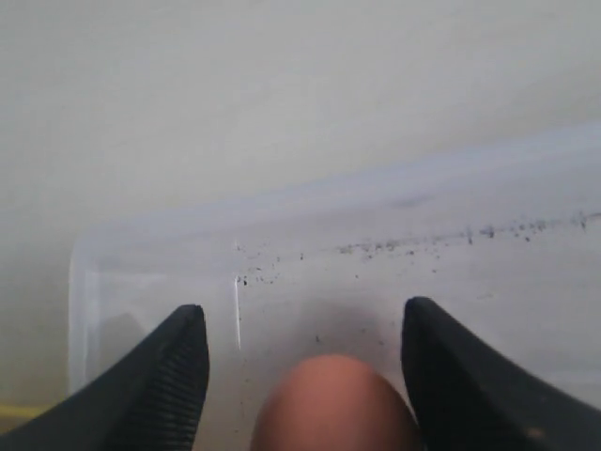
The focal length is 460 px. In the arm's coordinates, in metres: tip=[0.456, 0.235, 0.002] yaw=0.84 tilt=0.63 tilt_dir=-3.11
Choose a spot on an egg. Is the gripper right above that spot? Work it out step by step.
Egg: pixel (333, 405)
Spot straight below the gripper: (339, 323)
Gap right in the picture ≈ 0.016 m
Gap up in the picture ≈ -0.009 m
Picture right, in the arm's axes = (cos(yaw), sin(yaw)) = (cos(0.84), sin(0.84)) = (0.667, 0.745)
Picture up, in the arm's axes = (-sin(yaw), cos(yaw)) = (-0.745, 0.667)
Move = gap right × picture right + gap up × picture up = 0.016 × (0.667, 0.745) + (-0.009) × (-0.745, 0.667) = (0.017, 0.006) m
Goal = tip + move = (0.456, 0.235) + (0.017, 0.006) = (0.473, 0.241) m
Distance to move = √(0.017² + 0.006²) = 0.018 m
Lined up (within 0.02 m)? 0.018 < 0.02, so yes
